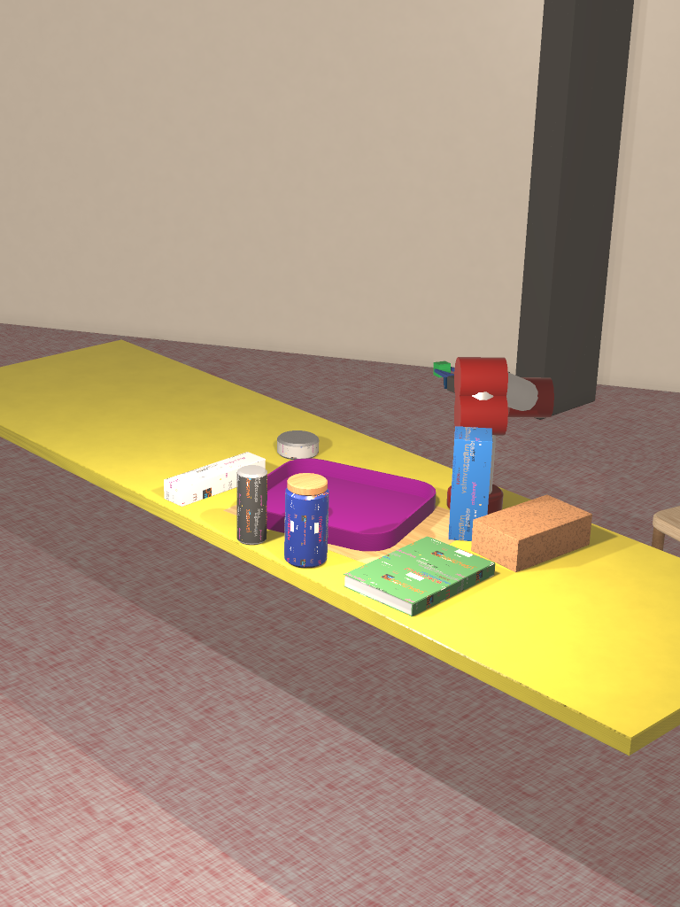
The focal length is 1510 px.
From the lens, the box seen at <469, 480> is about 2.65 m away.
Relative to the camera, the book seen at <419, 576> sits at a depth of 2.50 m.
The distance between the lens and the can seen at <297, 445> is 3.02 m.
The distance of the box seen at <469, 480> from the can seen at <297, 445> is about 0.49 m.
